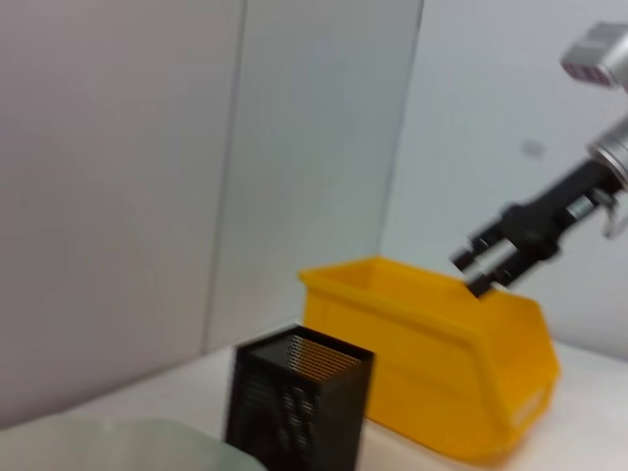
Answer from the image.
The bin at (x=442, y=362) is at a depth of 486 mm.
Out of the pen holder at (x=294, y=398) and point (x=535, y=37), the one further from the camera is point (x=535, y=37).
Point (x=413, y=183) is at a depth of 937 mm.
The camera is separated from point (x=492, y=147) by 876 mm.
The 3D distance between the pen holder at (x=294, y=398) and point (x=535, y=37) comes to 678 mm.
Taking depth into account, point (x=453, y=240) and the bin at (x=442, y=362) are 457 mm apart.
